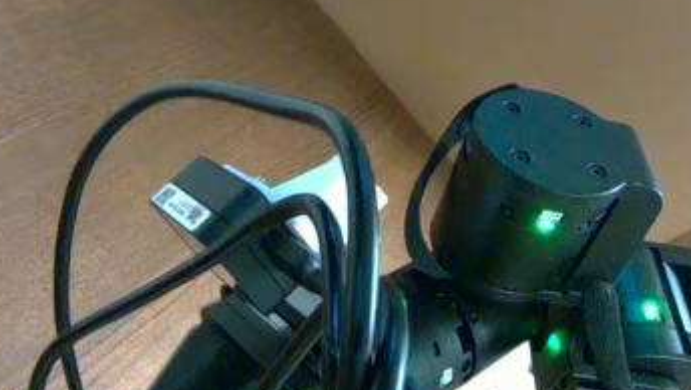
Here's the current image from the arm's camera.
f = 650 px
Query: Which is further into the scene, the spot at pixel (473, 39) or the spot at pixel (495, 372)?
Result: The spot at pixel (473, 39) is more distant.
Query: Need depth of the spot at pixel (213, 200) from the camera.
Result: 19.5 centimeters or so.
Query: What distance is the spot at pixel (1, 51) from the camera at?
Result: Around 54.8 centimeters.
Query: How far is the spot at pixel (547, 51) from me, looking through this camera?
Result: I'd estimate 87.0 centimeters.
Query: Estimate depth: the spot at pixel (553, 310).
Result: Roughly 26.7 centimeters from the viewpoint.
